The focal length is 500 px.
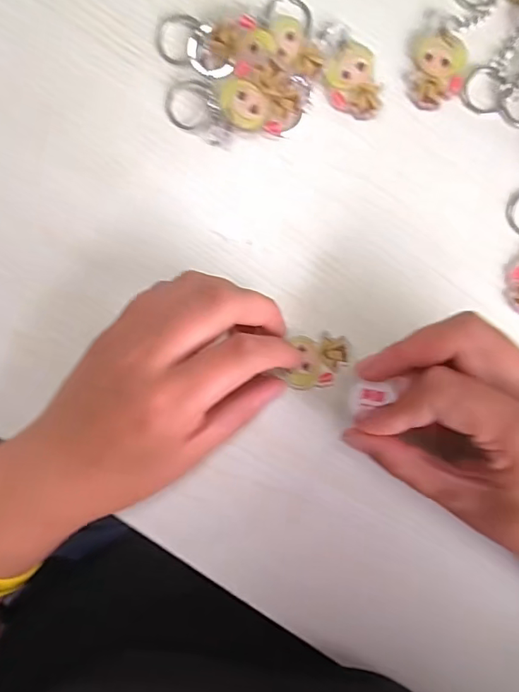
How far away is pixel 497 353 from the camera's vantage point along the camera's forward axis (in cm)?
20.3

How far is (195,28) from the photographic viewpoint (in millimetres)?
258

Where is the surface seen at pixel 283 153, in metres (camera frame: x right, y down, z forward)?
(0.013, -0.103, 0.266)

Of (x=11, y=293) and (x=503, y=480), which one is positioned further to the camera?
(x=11, y=293)

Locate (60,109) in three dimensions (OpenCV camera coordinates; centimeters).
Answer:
(-10.5, -12.5, 26.3)

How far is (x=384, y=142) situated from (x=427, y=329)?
11.3 cm

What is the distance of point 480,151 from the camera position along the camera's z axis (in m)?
0.266

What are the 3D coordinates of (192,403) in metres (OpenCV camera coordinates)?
(-0.028, 0.024, 0.204)

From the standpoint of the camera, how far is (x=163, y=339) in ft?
0.688

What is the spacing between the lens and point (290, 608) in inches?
10.25

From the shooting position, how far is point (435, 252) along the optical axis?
26.7 centimetres

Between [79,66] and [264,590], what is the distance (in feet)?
0.961

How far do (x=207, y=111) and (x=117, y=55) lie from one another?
0.188ft

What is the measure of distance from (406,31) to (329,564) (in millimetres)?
284

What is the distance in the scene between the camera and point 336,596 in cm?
25.8

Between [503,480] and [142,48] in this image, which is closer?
[503,480]

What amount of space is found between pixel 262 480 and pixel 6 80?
0.252 m

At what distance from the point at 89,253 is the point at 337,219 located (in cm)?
13.3

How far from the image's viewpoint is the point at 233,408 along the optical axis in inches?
9.49

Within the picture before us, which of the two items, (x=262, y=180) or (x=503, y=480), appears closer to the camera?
(x=503, y=480)

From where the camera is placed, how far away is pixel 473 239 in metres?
0.267
